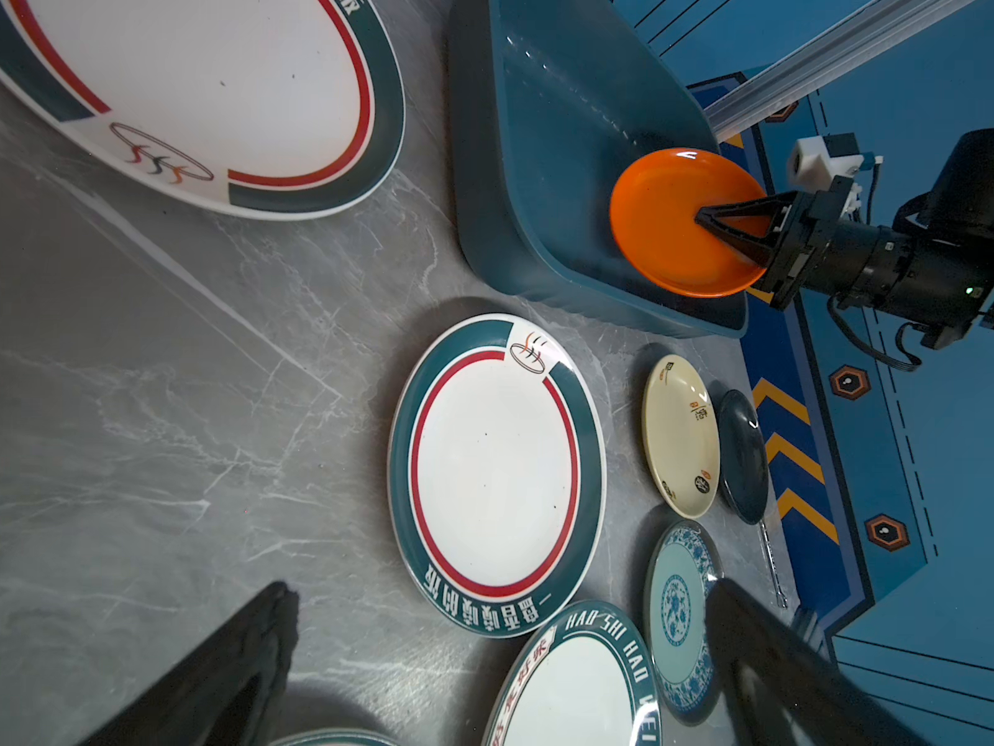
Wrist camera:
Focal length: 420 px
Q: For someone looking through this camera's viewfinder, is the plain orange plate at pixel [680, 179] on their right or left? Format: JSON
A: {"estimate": "right"}
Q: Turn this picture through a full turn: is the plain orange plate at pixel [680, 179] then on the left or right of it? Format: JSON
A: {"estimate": "right"}
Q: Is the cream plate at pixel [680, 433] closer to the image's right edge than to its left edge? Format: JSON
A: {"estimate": "yes"}
